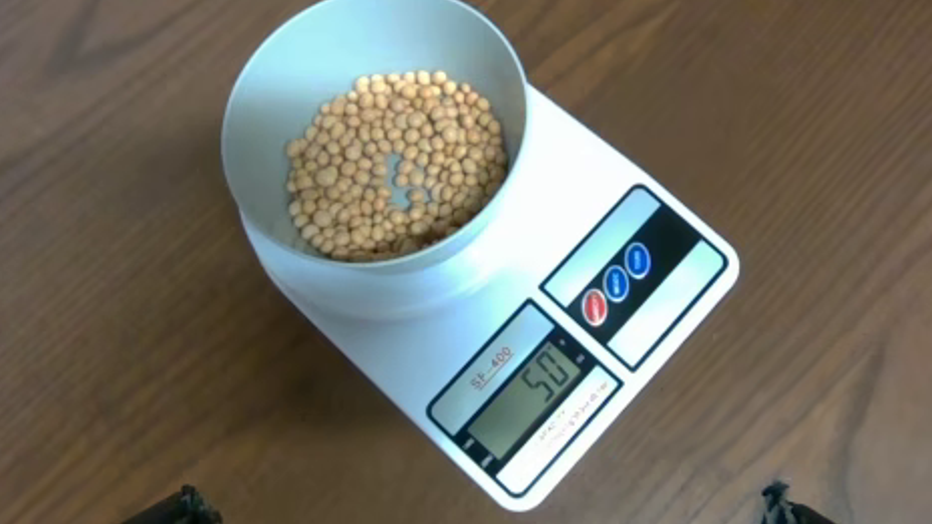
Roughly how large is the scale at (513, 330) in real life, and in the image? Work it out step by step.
Actual span ~ 21.4 cm
Opposite edges: (262, 46), (635, 394)
Span in pixels = sqrt((635 - 262)**2 + (394 - 46)**2) = 510 px
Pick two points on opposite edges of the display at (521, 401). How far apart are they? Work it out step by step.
Actual span ~ 5.2 cm
Opposite edges: (482, 445), (565, 355)
Span in pixels = sqrt((565 - 482)**2 + (445 - 355)**2) = 122 px
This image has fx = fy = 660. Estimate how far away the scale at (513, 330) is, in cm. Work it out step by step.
Distance from the camera = focal length * actual span / span in pixels = 660 * 21.4 / 510 = 27.7 cm
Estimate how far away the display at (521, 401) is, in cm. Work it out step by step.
Distance from the camera = focal length * actual span / span in pixels = 660 * 5.2 / 122 = 28.1 cm
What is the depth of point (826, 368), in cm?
28.9
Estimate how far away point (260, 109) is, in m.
0.272
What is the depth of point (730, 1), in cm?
34.2
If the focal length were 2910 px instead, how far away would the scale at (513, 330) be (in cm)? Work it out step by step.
Distance from the camera = focal length * actual span / span in pixels = 2910 * 21.4 / 510 = 122.1 cm
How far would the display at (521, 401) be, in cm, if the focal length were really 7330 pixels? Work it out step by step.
Distance from the camera = focal length * actual span / span in pixels = 7330 * 5.2 / 122 = 312.4 cm
